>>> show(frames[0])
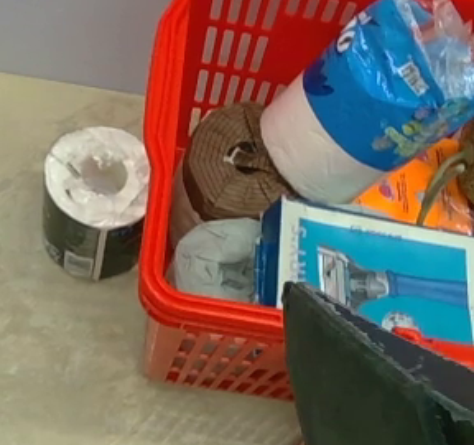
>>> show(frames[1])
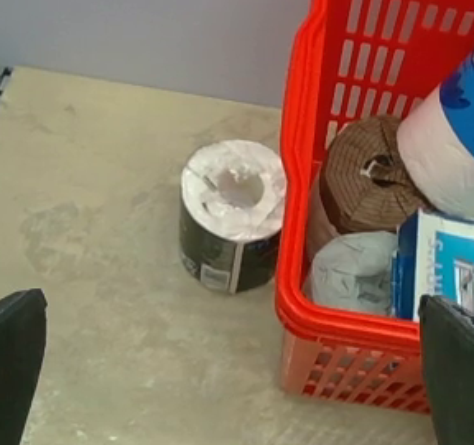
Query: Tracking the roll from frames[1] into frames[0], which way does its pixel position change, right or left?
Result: left
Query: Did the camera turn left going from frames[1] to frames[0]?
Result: no
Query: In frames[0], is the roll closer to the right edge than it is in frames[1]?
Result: no
